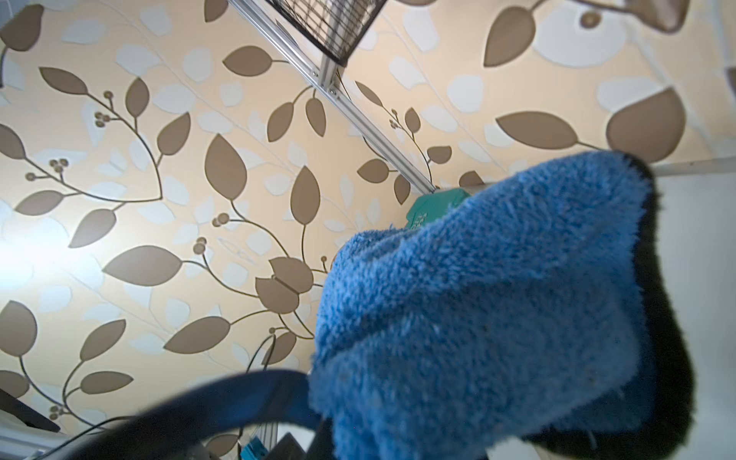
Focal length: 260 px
Operator: Estimate the true distance between the spot at pixel column 381, row 173 and the spot at pixel column 439, row 146. Answer in centimetres. Answer in JSON.
Robot: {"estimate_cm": 23.6}
Operator: Find the depth of the spot at pixel column 282, row 214. Answer in centimetres. Answer in JSON.
Robot: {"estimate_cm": 72.0}
Operator: Report the depth value at the spot at pixel column 225, row 82. Answer in centimetres. Answer in JSON.
Robot: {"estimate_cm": 66.2}
